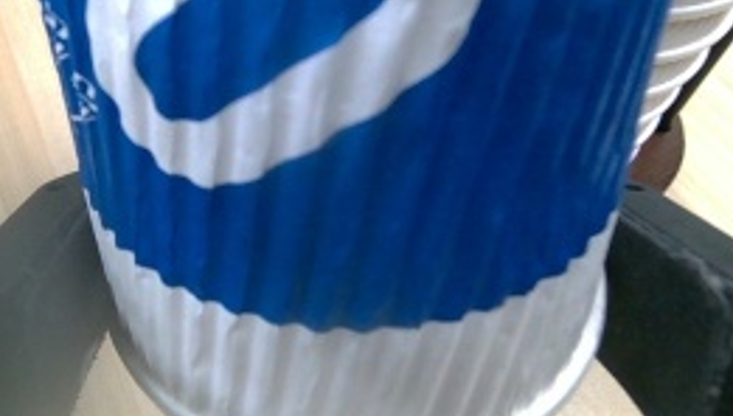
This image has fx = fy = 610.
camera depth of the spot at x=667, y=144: 23.4 cm
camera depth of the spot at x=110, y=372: 18.4 cm
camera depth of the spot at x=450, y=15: 4.4 cm
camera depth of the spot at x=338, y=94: 4.6 cm
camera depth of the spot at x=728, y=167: 24.9 cm
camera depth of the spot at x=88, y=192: 6.5 cm
